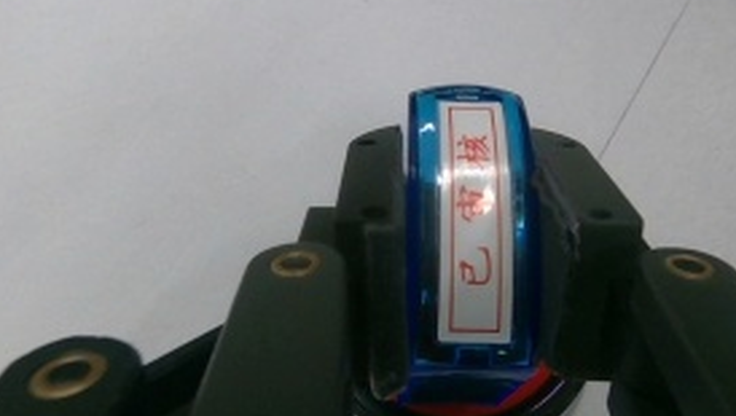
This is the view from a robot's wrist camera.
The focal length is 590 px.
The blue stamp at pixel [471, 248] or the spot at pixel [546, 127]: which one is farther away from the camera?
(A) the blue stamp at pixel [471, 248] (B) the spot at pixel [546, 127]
B

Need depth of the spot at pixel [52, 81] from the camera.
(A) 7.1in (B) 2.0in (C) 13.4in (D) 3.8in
A

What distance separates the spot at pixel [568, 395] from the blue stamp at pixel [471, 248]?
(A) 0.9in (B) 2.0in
B

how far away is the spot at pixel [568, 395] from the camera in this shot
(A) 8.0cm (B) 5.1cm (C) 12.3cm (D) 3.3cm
C

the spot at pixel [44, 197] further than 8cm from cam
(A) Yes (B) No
A

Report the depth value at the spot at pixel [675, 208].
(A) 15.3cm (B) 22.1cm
A

